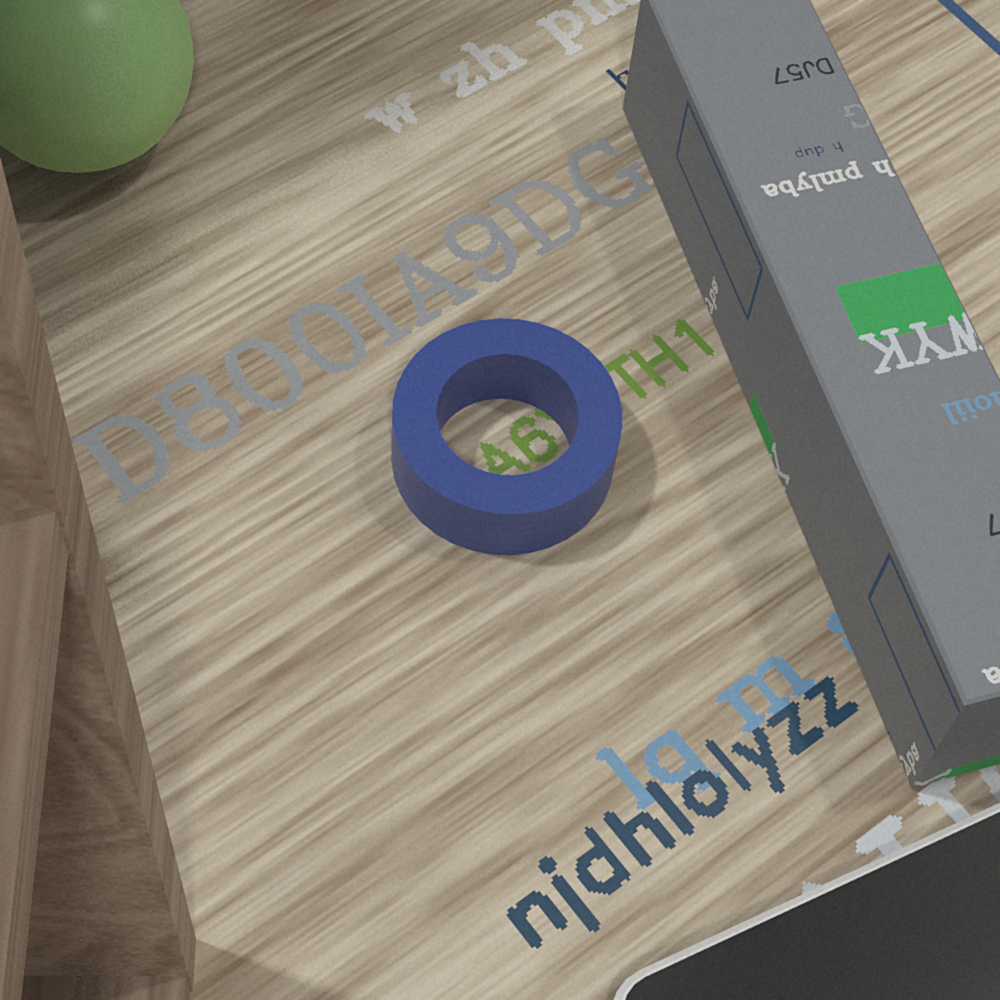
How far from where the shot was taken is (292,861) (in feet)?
1.343

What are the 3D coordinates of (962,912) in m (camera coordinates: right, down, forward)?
(0.094, 0.084, 0.403)

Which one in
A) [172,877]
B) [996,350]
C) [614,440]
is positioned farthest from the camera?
[996,350]

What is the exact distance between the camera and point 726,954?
0.396 meters

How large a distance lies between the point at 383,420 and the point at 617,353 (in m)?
0.059

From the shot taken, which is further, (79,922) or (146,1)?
(146,1)

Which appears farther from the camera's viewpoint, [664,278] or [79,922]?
[664,278]

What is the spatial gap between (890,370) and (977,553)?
4.6 centimetres

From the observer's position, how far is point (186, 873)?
0.407 meters

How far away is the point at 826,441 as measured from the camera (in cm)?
42.6

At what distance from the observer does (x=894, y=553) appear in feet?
1.323

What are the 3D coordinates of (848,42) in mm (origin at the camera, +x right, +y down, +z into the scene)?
(93, -123, 531)

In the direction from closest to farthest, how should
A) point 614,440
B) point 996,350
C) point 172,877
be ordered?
point 172,877, point 614,440, point 996,350

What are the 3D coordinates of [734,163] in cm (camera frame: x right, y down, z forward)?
(5.3, -7.6, 45.0)

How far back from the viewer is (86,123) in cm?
45.8

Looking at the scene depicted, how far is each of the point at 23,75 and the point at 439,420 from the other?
0.403ft

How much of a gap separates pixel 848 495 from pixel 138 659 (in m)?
0.157

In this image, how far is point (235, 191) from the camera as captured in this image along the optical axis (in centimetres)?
49.4

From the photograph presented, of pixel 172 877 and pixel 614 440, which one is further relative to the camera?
pixel 614 440

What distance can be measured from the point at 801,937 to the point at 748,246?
0.500ft

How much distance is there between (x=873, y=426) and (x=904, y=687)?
0.055 m

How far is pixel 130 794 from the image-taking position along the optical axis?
302mm

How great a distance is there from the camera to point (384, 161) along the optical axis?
1.647 ft
